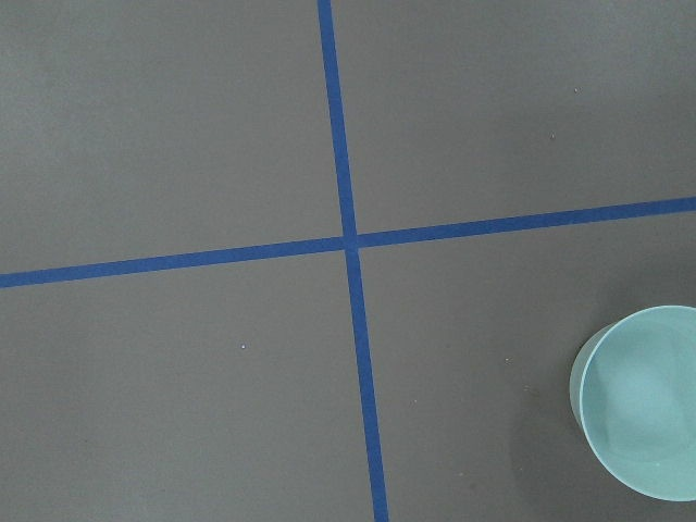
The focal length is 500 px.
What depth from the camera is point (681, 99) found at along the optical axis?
36.9cm

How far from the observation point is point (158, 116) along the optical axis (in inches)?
14.93

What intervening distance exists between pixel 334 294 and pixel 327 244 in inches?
1.46

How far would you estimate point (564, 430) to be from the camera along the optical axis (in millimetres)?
361

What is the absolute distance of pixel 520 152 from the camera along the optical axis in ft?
1.22

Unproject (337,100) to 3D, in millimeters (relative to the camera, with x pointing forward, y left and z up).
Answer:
(376, 8, 121)

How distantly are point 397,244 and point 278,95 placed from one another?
0.14m

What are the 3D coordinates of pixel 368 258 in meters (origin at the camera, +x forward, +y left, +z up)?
(0.370, -0.015, 0.004)

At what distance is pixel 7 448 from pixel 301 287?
0.25 metres

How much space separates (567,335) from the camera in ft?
1.19

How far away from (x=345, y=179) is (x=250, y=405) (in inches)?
7.03

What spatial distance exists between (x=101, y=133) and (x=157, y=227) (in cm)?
8.4

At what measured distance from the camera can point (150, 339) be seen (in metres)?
0.37

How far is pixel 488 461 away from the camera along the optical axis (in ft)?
1.18

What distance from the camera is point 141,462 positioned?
36.7cm

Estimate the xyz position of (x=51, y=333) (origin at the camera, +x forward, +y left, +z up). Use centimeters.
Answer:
(37.3, 22.0, -5.2)

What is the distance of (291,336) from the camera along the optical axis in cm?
36.8

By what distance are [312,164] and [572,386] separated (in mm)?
241
